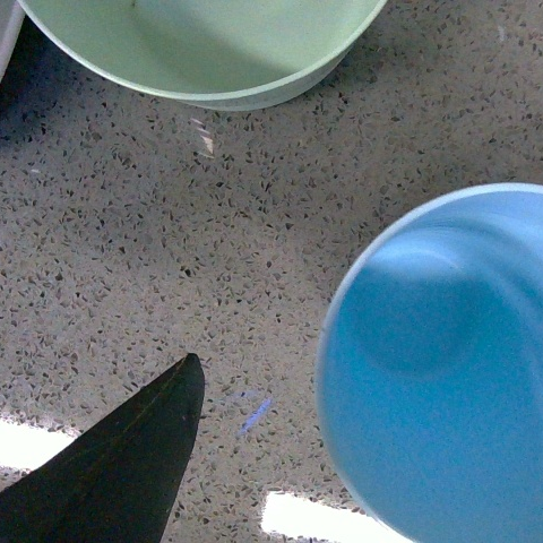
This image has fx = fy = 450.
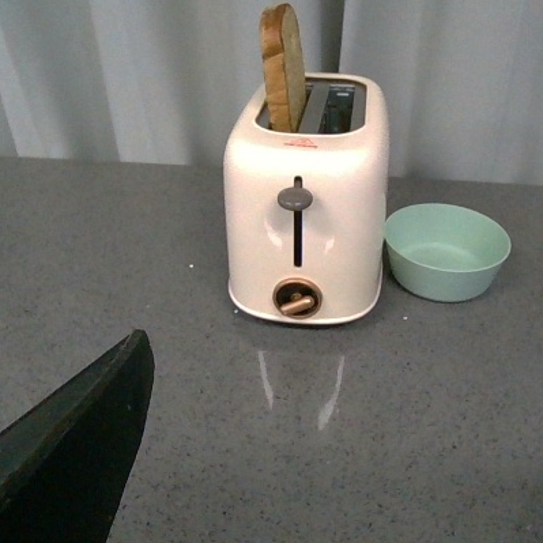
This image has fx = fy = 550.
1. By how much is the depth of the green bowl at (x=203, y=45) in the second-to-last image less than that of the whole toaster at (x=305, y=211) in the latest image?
9 in.
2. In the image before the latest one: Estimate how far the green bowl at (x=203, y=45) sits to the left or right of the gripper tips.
Left by 2 in.
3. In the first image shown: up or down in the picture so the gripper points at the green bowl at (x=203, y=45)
Up.
